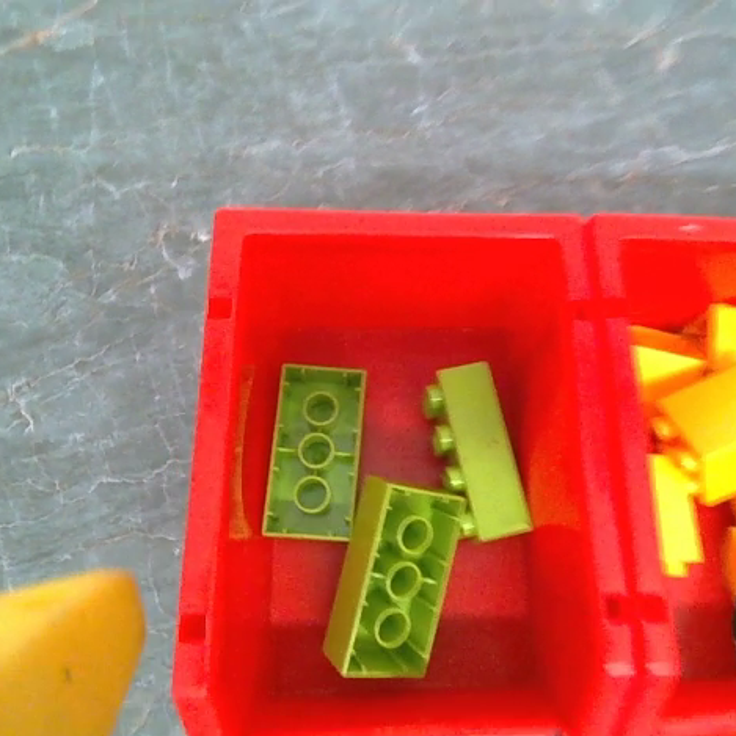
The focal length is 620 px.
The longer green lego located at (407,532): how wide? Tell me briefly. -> About 3.8 centimeters across.
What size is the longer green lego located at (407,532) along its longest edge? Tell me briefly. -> Best guess, 6.4 centimeters.
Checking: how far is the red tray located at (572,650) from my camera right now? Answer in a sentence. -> It's 19.1 centimeters away.
